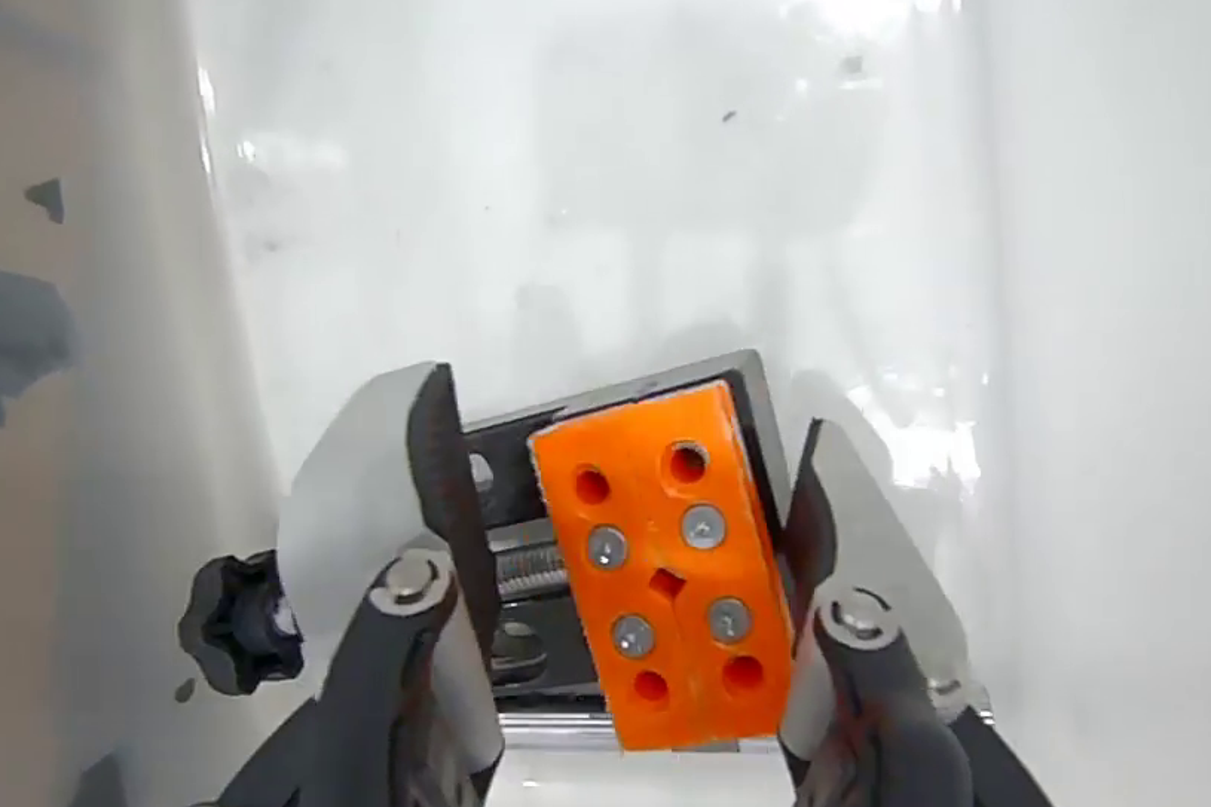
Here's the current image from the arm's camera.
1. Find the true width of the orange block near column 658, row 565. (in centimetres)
around 3.3 centimetres
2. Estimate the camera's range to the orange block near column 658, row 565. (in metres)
around 0.111 metres
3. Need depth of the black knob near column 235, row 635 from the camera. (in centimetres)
around 14.1 centimetres
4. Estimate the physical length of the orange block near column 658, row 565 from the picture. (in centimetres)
around 5.7 centimetres
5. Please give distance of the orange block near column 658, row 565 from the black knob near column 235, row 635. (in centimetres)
around 9.0 centimetres
